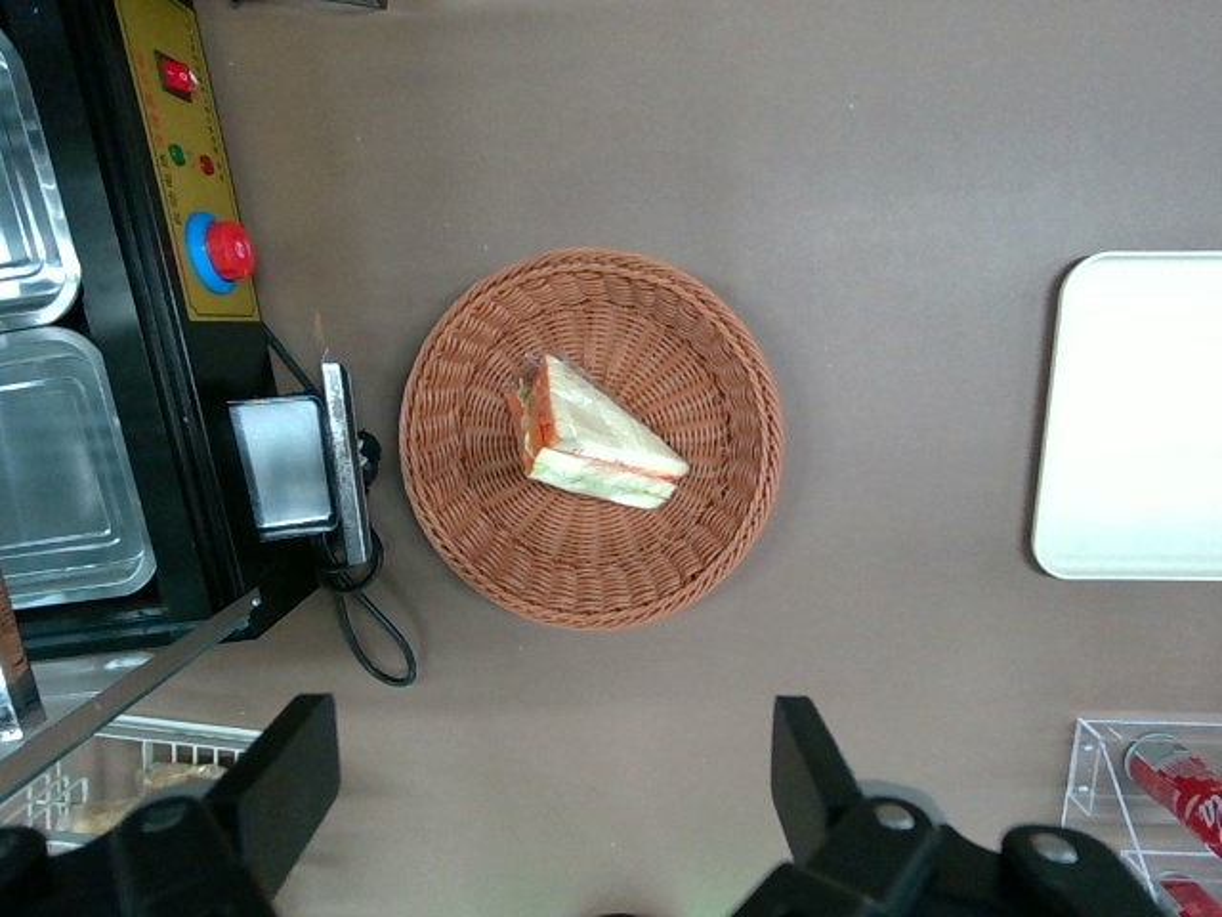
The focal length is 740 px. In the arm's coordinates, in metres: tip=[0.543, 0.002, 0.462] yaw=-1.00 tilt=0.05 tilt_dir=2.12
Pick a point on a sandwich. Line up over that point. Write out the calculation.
Sandwich: pixel (590, 438)
Spot straight below the gripper: (621, 457)
Gap right in the image ≈ -0.019 m
Gap up in the image ≈ 0.016 m
Image right, in the arm's axes = (cos(yaw), sin(yaw)) = (cos(-1.00), sin(-1.00)) = (0.540, -0.841)
Image up, in the arm's axes = (-sin(yaw), cos(yaw)) = (0.841, 0.540)
Move = gap right * image right + gap up * image up = -0.019 * (0.540, -0.841) + 0.016 * (0.841, 0.540) = (0.003, 0.025) m
Target = tip + move = (0.543, 0.002) + (0.003, 0.025) = (0.546, 0.027) m
Distance to move = sqrt(0.003^2 + 0.025^2) = 0.025 m
Already lined up (within 0.02 m)? 0.025 >= 0.02, so no
